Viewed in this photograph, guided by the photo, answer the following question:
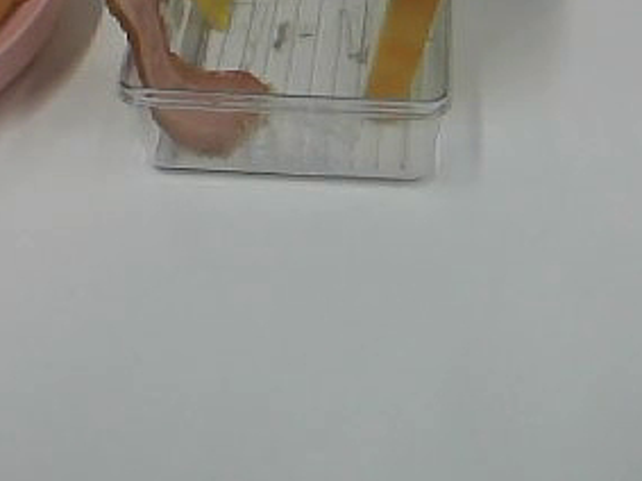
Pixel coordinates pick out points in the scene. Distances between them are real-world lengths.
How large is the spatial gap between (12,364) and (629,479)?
0.736ft

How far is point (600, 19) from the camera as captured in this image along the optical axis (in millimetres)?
542

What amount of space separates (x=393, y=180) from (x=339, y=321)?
0.076 m

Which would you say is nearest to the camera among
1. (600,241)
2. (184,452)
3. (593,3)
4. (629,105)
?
(184,452)

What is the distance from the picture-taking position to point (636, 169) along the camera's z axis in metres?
0.478

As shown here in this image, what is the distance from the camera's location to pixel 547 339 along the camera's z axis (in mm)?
423

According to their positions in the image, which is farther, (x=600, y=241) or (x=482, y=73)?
(x=482, y=73)

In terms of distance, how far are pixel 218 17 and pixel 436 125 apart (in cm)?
14.1

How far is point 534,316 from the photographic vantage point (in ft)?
1.412

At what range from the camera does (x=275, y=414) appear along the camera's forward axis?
0.405 metres

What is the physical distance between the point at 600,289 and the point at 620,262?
16mm

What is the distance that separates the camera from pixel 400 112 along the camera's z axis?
0.444 meters

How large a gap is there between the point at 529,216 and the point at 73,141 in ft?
0.653

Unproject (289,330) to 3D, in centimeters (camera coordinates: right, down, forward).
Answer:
(-1.2, 3.4, 42.9)

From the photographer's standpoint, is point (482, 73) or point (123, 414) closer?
point (123, 414)

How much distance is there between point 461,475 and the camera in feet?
1.272

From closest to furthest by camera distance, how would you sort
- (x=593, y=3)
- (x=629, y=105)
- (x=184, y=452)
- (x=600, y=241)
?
1. (x=184, y=452)
2. (x=600, y=241)
3. (x=629, y=105)
4. (x=593, y=3)

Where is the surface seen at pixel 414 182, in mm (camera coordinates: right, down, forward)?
(39, -24, 476)

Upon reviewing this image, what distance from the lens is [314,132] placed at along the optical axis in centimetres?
45.9

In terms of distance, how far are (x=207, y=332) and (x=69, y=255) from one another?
0.070 m

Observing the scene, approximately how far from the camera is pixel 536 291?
0.438m

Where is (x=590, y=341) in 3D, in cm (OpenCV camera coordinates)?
(10.0, 3.7, 42.2)

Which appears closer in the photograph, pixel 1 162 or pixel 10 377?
pixel 10 377
